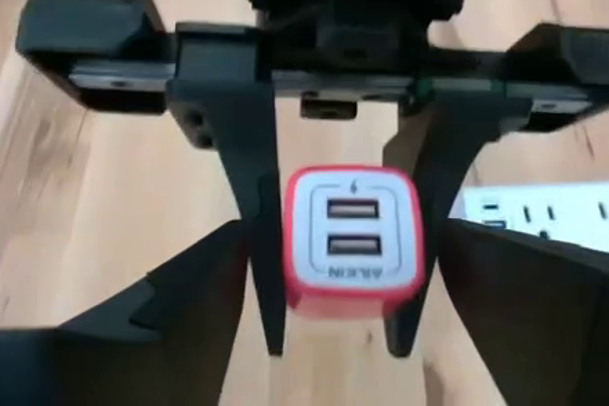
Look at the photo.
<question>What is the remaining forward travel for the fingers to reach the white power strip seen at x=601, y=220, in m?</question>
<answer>Approx. 0.115 meters</answer>
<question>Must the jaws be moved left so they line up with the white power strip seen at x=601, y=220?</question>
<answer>No</answer>
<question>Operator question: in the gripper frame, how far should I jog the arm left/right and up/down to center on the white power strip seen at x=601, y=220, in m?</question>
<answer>Right 0.151 meters and down 0.057 meters</answer>
